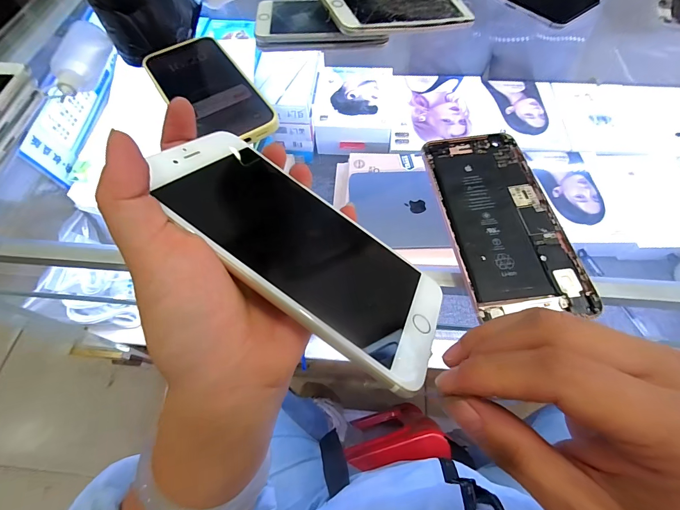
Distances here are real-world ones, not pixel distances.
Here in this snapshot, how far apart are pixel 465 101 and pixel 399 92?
0.407 ft

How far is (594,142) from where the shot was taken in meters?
0.570

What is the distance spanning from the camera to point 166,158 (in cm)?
14.9

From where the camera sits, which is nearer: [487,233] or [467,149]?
[487,233]

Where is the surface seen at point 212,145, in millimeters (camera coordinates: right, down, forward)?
(-66, -57, 170)

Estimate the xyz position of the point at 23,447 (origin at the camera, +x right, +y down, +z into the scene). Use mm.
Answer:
(-1121, 681, 1156)

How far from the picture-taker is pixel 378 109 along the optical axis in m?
0.593

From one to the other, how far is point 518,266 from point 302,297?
1024 millimetres

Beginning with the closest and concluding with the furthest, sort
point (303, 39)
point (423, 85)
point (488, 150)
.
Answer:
point (488, 150)
point (303, 39)
point (423, 85)

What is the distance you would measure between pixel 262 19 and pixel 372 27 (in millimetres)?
117

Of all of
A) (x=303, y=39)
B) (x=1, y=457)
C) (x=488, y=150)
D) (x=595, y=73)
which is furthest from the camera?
(x=1, y=457)

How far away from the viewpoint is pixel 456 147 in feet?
0.879

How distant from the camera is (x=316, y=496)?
1.370 ft

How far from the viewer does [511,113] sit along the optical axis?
60.3cm

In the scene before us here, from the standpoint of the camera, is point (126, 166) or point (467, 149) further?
point (467, 149)

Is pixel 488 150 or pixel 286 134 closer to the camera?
pixel 488 150

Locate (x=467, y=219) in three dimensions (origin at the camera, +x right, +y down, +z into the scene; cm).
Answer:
(8.9, -2.5, 23.0)

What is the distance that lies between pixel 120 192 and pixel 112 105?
503 mm

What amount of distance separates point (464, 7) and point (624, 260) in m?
0.447

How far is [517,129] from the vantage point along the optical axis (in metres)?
0.582

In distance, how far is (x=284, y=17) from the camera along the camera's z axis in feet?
1.093

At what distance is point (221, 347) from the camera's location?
0.403 feet

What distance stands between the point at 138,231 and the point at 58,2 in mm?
525
